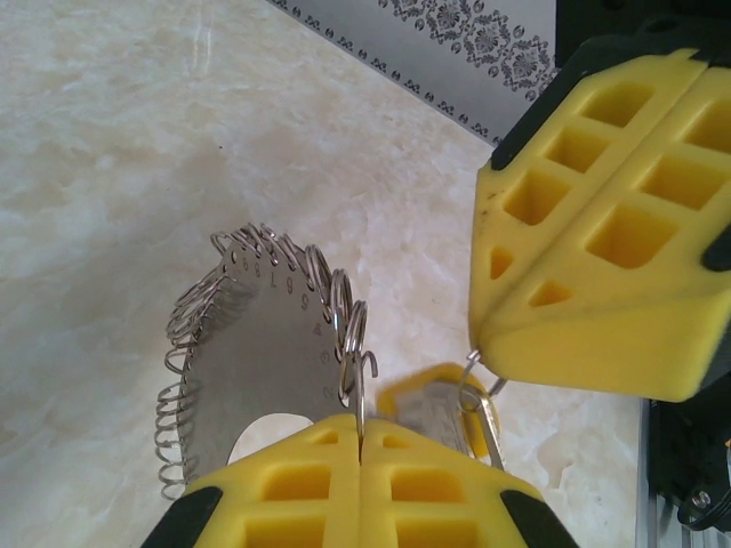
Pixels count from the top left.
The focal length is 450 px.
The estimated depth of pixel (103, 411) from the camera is 251 millimeters.
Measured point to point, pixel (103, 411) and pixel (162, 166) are 205 millimeters apart.
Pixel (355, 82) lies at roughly 549 millimeters from the camera.
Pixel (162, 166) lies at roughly 368 millimeters from the camera.
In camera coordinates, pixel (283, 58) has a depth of 523 millimeters.
